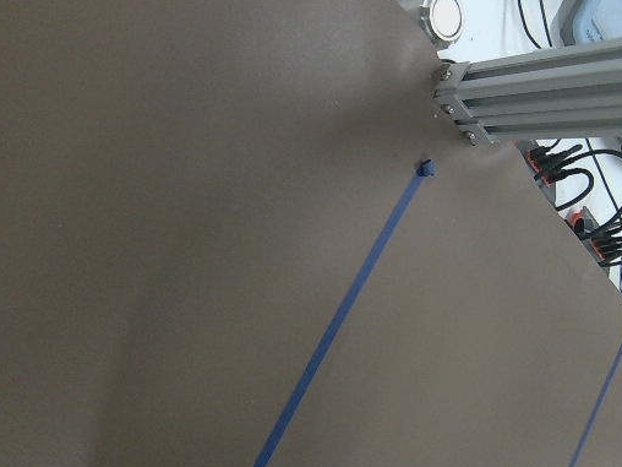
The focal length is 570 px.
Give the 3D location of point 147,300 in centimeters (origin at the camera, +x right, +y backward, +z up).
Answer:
(-9.6, -34.2, -4.0)

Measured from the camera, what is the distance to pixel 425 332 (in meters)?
0.474

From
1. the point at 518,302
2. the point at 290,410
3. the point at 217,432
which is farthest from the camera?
the point at 518,302

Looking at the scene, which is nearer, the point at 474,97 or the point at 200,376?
the point at 200,376

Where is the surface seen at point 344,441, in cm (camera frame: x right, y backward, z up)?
(2.6, -43.6, -16.0)

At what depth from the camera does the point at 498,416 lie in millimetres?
542

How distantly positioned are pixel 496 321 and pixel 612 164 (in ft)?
1.357

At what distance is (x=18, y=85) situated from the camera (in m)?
0.295

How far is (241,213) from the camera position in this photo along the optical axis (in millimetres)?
370

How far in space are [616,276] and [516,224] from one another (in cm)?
41.2

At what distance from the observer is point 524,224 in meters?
0.533

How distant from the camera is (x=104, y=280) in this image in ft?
1.073

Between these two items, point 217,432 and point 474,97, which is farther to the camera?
point 474,97

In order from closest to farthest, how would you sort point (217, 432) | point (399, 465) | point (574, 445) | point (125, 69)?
point (125, 69)
point (217, 432)
point (399, 465)
point (574, 445)

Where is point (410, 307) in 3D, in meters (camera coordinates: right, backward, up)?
(0.082, -0.461, -0.060)

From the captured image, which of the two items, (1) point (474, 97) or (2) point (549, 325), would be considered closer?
(1) point (474, 97)

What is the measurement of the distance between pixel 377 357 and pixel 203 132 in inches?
8.65

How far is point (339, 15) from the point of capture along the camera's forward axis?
1.298ft

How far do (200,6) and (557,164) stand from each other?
0.469 m

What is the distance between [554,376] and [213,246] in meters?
0.415

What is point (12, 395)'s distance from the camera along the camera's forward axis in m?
0.307

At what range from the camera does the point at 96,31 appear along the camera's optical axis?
31.2 cm

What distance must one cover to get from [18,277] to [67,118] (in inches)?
3.43
